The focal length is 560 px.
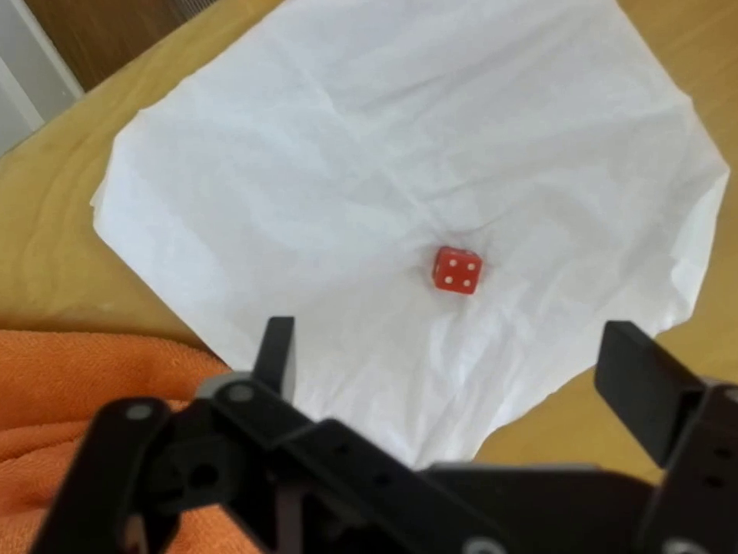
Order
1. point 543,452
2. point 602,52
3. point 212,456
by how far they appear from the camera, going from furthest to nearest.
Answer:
point 543,452, point 602,52, point 212,456

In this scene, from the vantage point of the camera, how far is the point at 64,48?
0.941m

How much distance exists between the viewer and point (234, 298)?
9.18 inches

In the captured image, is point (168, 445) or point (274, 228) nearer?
point (168, 445)

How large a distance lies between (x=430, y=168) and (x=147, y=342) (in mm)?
139

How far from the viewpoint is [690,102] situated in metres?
0.217

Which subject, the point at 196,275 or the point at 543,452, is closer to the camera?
the point at 196,275

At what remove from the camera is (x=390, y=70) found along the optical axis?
214 mm

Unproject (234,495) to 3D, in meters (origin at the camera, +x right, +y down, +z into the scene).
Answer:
(-0.028, 0.045, 0.114)

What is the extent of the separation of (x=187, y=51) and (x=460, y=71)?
106mm

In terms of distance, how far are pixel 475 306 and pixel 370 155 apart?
0.245 feet

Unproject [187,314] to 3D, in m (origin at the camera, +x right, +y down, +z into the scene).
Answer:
(-0.076, 0.016, 0.232)

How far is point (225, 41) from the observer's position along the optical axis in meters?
0.217

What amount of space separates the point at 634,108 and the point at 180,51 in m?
0.175

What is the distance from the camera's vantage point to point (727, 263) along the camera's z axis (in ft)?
0.781

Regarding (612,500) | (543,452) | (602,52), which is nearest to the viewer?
(612,500)

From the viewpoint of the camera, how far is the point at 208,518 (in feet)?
0.679

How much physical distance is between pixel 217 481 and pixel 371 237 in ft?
0.434

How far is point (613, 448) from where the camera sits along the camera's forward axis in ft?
0.845

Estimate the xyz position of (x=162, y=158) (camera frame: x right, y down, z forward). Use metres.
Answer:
(-0.081, -0.047, 0.218)

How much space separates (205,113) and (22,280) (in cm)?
11.2

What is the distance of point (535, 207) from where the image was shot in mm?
226

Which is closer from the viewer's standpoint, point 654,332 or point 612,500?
point 612,500
